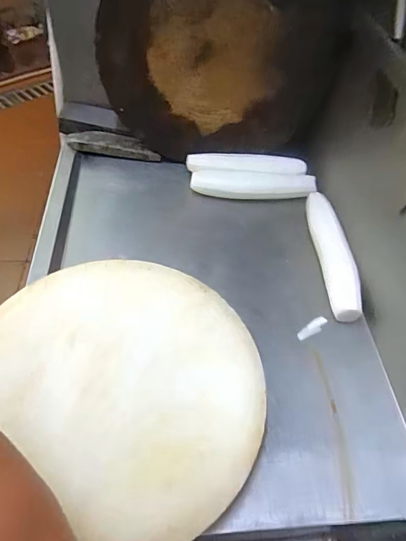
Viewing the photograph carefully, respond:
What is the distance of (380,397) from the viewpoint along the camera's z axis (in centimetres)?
53.4

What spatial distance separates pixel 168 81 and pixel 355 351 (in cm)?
60.8

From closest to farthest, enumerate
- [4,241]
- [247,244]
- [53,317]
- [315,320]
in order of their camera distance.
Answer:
[53,317], [315,320], [247,244], [4,241]

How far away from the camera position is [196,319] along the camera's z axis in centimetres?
56.1

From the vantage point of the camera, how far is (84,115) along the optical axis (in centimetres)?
86.3

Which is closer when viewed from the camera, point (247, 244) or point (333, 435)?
point (333, 435)

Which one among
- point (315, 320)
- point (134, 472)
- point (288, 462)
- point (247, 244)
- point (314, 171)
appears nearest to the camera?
point (134, 472)

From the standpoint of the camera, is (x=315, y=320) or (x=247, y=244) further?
(x=247, y=244)

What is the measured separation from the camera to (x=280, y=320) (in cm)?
62.6

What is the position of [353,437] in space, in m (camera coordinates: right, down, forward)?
(0.213, 0.236, 0.532)

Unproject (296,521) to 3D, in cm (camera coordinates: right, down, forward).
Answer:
(11.1, 30.0, 45.0)

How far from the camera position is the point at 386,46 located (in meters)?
0.57

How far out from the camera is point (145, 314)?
1.846 ft

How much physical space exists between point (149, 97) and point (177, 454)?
665 millimetres

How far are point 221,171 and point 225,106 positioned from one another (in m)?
0.13

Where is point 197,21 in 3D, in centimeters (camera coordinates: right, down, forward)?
(-1.0, -44.1, 66.8)

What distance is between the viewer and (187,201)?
78.6 cm

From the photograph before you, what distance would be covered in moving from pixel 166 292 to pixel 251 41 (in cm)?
49.5

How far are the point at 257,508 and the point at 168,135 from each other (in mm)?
709

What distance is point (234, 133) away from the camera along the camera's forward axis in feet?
2.71

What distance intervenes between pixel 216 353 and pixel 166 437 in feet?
0.42

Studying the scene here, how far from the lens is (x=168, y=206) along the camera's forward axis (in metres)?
0.77

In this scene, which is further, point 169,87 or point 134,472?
point 169,87
